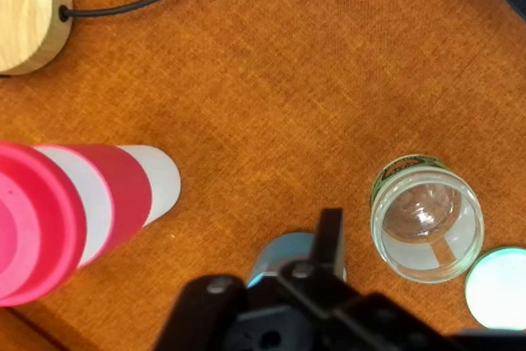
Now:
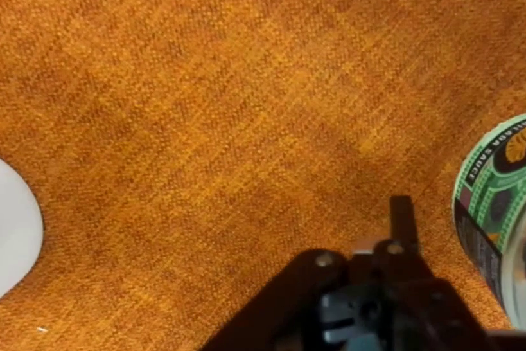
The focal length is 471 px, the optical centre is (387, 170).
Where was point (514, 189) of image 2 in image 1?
[380, 188]
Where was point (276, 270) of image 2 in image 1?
[280, 221]
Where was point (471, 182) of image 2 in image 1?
[374, 185]
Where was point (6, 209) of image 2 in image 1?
[168, 177]
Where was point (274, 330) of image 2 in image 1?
on the gripper
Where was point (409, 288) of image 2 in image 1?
on the gripper
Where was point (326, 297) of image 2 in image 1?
on the gripper
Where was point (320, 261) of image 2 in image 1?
on the gripper
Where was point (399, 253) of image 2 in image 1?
on the gripper
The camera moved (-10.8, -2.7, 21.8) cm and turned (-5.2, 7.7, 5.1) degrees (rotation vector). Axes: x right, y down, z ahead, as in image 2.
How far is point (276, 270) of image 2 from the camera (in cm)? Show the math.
Match in image 1: (280, 221)
Lens distortion: small
With the camera's turn undone = (280, 221) rotated by (5.2, -7.7, -5.1) degrees = (215, 192)
Disparity in y = 192 - 270 = -78 px
Pixels from centre = 192 - 170 = 22 px
Depth = (focal length * move down - pixels from centre * move ahead) / disparity = (471 * (-2.7) - 22 * 21.8) / (-78) = (-1271.7 - 479.6) / (-78) = -1751.3 / (-78) = 22.5 cm
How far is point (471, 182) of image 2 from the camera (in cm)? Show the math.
Match in image 1: (374, 185)
Lens distortion: small
With the camera's turn undone = (374, 185) rotated by (5.2, -7.7, -5.1) degrees = (310, 146)
Disparity in x = 310 - 471 = -161 px
Pixels from centre = 310 - 387 = -77 px
Depth = (focal length * move right - pixels from centre * move ahead) / disparity = (471 * (-10.8) - (-77) * 21.8) / (-161) = (-5086.8 - (-1678.6)) / (-161) = -3408.2 / (-161) = 21.2 cm
